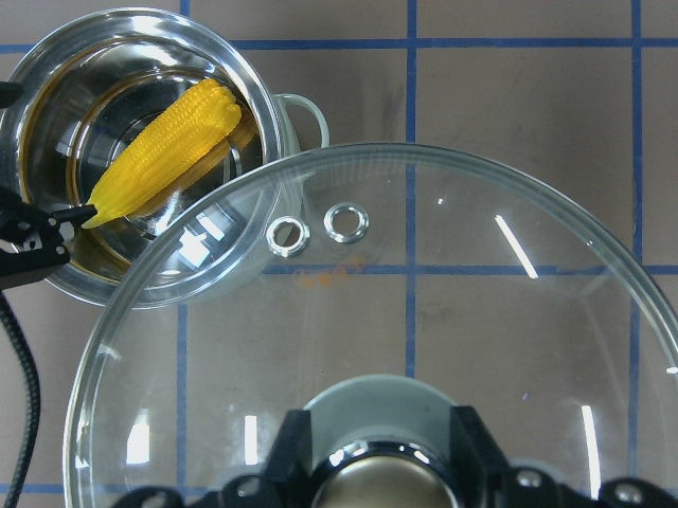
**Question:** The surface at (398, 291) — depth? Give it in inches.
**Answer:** Roughly 19 in from the viewpoint.

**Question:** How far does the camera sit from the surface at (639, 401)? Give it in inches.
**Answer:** Close to 19 in.

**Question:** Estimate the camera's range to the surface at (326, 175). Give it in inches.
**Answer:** That's 8 in.

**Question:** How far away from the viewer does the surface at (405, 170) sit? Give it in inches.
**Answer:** About 8 in.

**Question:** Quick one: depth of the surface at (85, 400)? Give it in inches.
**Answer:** About 8 in from the camera.

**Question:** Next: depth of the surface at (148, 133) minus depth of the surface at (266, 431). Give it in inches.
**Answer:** About 7 in.

